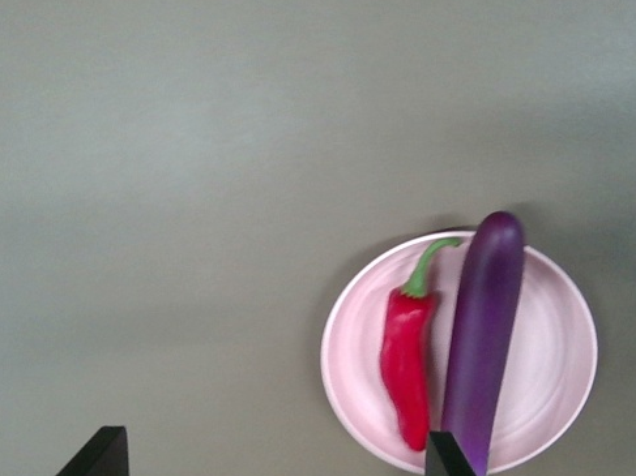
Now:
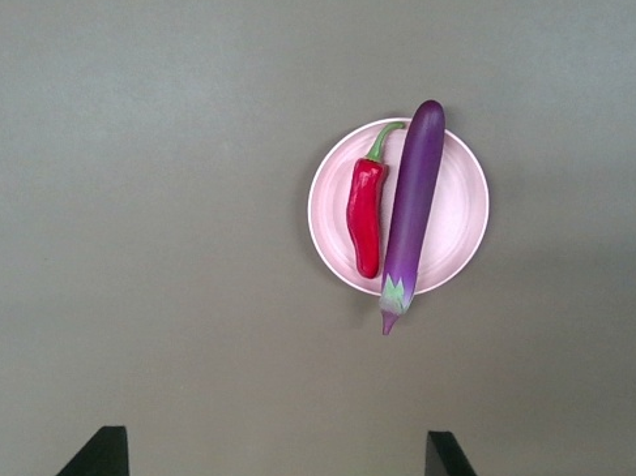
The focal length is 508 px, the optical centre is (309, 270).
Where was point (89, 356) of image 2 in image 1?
out of view
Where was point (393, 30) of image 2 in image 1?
[438, 100]
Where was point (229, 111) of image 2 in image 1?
[209, 224]
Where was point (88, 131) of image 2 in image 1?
[31, 256]
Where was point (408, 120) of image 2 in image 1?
[467, 235]
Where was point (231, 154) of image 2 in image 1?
[217, 281]
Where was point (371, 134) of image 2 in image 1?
[412, 252]
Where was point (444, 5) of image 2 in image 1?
[516, 58]
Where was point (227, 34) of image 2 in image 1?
[199, 122]
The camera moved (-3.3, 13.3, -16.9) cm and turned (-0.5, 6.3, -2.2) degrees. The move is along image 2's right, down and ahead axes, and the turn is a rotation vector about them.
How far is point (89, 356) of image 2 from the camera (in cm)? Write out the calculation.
Same point in image 1: out of view, so can't triangulate
Estimated depth ≈ 65.2 cm
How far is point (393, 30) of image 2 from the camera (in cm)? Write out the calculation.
Same point in image 1: (438, 100)
Lens distortion: small
Without the rotation = (438, 100) rotated by (0.5, -6.3, 2.2) degrees = (387, 103)
Parallax in y = 103 - 30 = 73 px
Pixels from centre = 103 - 270 = -167 px
Depth = (focal length * move down - pixels from centre * move ahead) / parallax = (508 * 13.3 - (-167) * (-16.9)) / 73 = (6756.4 - 2822.3) / 73 = 3934.1 / 73 = 53.9 cm
